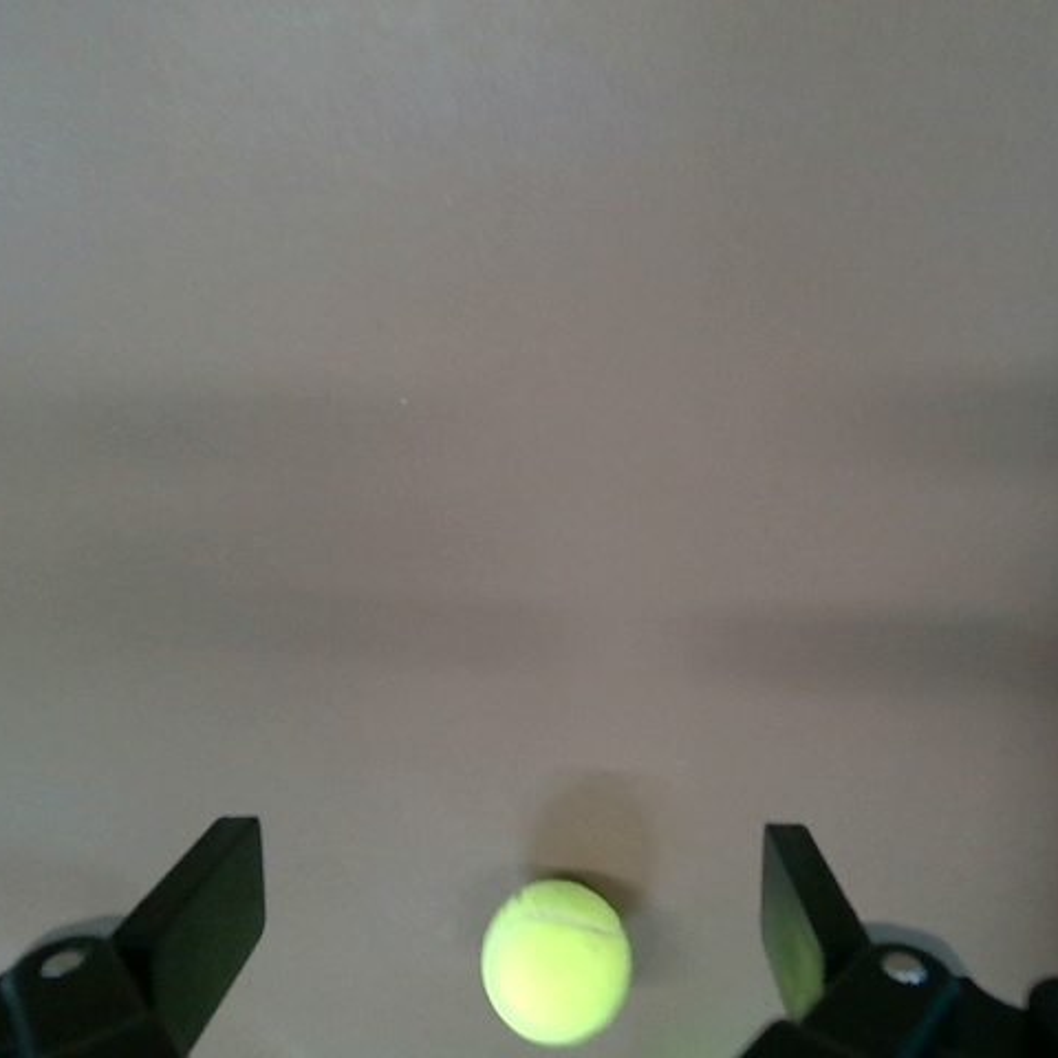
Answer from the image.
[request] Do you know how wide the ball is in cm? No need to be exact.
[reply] 7 cm, roughly.
